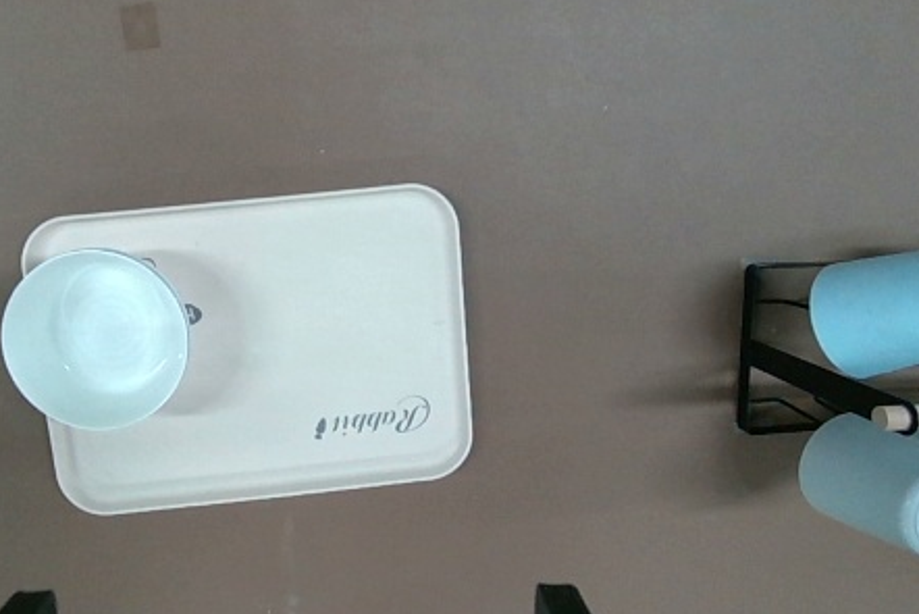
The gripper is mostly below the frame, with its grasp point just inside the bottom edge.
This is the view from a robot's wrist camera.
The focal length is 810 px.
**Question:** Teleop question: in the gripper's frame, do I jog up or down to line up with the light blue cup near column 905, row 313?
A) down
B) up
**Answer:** B

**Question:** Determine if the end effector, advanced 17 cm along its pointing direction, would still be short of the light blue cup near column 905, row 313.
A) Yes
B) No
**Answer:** A

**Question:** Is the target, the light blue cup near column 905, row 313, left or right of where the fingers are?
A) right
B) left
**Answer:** A

